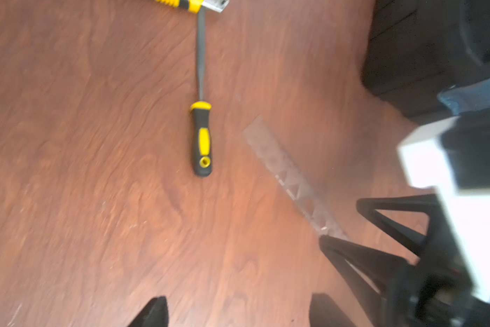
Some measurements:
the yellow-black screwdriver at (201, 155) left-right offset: left: 1.4 inches
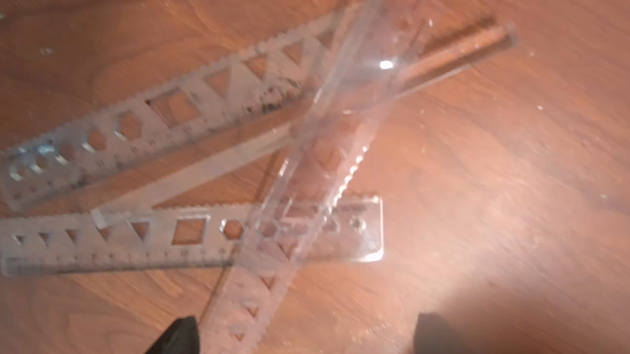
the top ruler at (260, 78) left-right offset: left: 1.0 inches
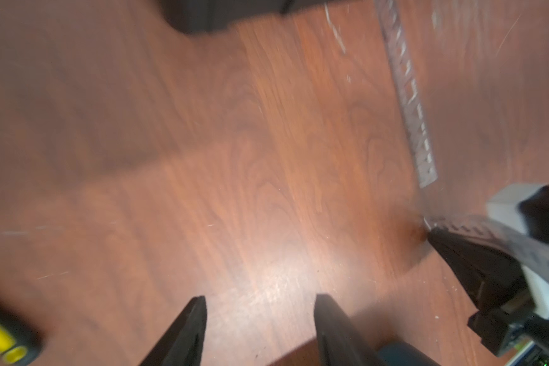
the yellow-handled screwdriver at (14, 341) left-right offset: left: 6.7 inches
